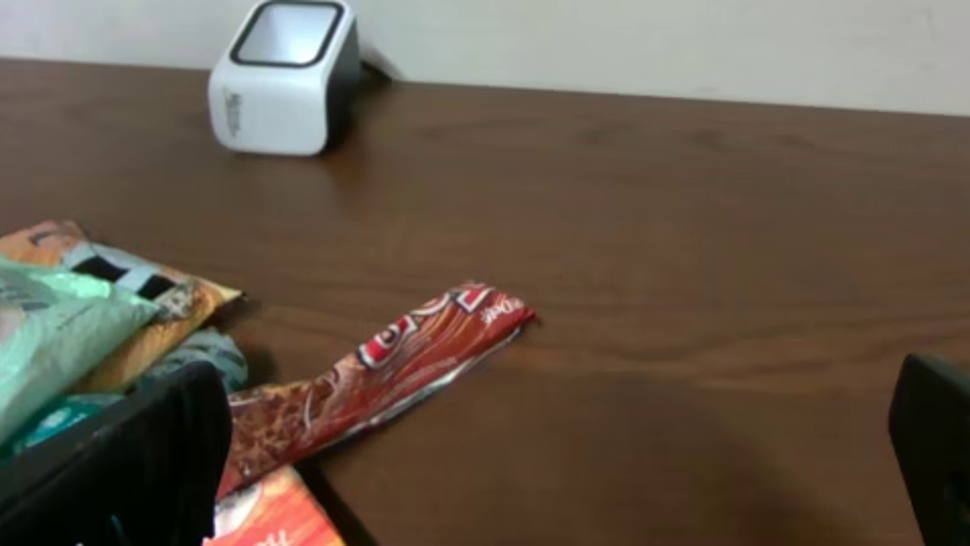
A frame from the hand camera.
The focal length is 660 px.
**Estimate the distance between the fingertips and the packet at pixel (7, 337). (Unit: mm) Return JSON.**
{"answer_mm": 263}

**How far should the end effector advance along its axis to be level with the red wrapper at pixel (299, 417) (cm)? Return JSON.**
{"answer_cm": 11.8}

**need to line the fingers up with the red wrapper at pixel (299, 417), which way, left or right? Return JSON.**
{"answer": "left"}

